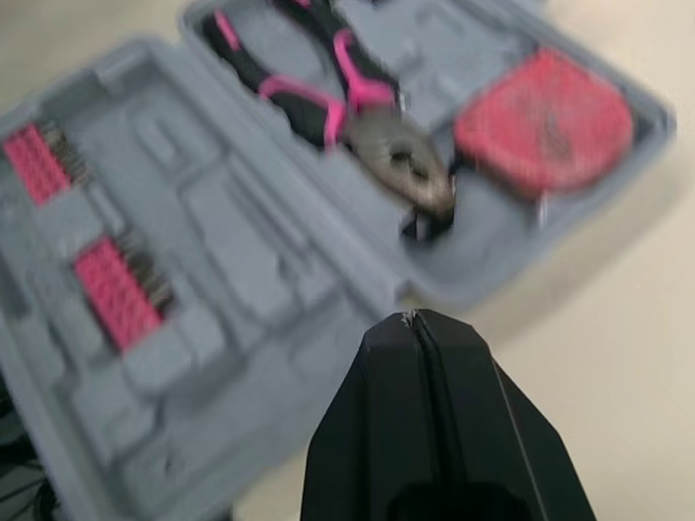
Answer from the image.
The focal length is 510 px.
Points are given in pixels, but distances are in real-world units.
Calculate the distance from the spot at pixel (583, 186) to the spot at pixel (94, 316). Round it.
18 cm
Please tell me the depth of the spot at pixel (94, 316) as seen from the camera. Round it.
19 cm
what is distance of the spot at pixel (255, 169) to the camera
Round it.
21 cm
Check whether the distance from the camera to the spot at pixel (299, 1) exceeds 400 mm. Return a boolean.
false
